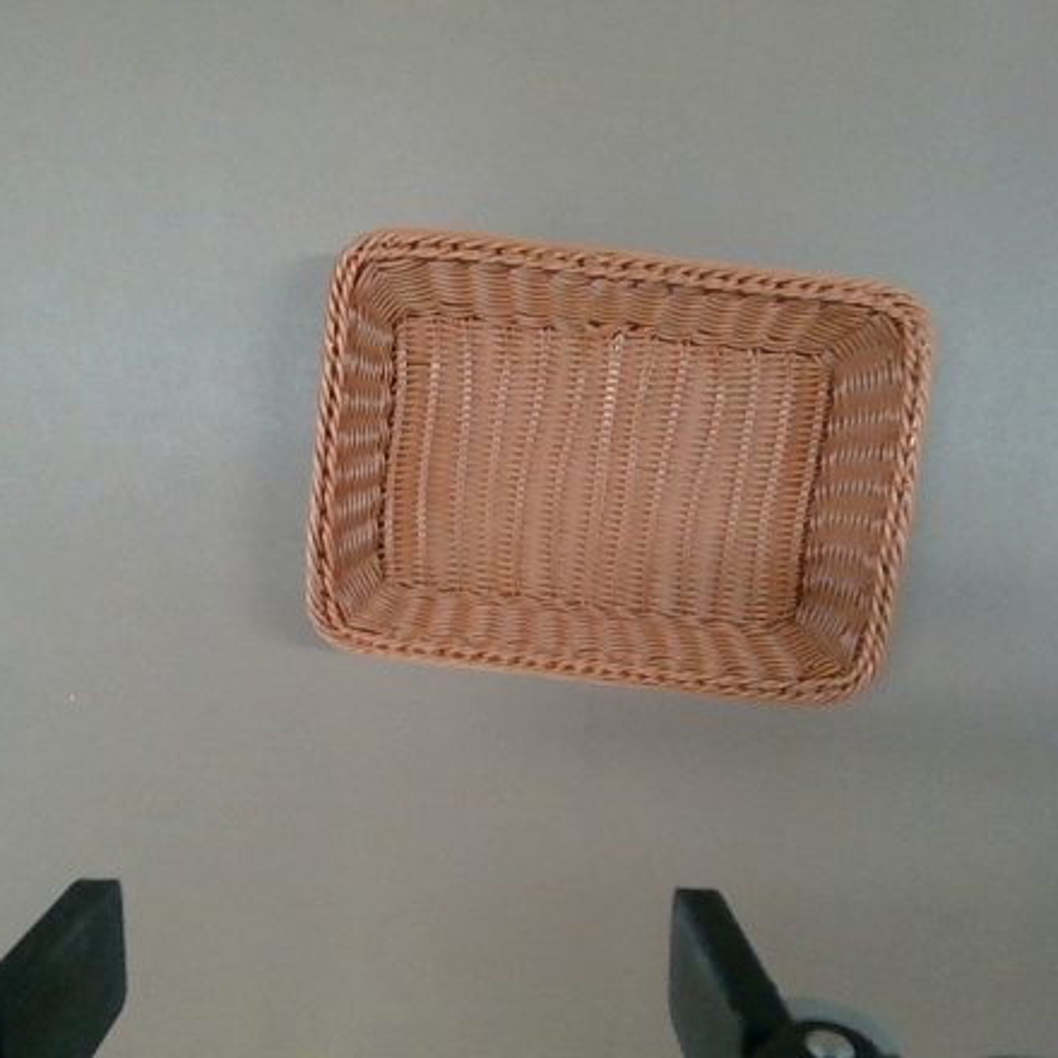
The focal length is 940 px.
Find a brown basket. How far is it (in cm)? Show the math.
Pixel: (611, 467)
Opposite edges: (318, 431), (912, 502)
Size in pixels = √((912 − 318)² + (502 − 431)²) = 598 px
Physical size ≈ 34.5 cm
Depth = focal length × physical size ÷ size in pixels = 940 × 34.5 ÷ 598 = 54.2 cm
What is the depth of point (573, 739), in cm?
62.8
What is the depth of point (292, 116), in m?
0.575
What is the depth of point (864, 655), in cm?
54.7
